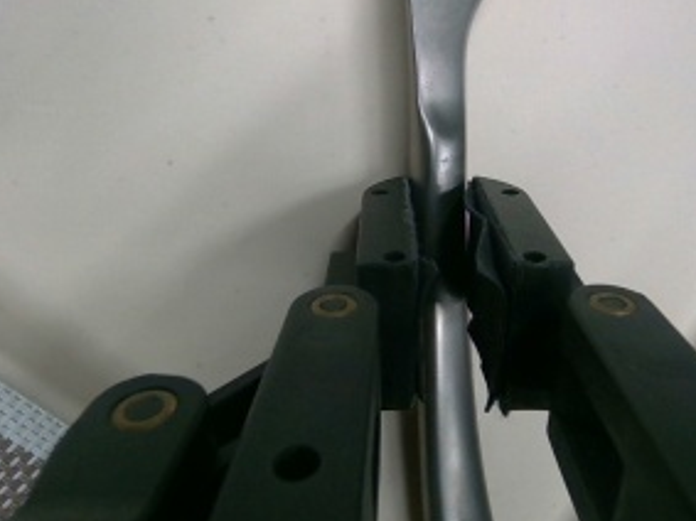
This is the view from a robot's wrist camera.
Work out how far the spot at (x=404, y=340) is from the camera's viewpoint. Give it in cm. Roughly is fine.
8 centimetres.
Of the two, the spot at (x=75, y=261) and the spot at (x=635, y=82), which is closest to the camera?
The spot at (x=75, y=261).
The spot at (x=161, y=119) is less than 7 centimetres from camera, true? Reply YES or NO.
NO.
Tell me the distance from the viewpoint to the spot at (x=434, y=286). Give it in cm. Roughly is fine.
10 centimetres.
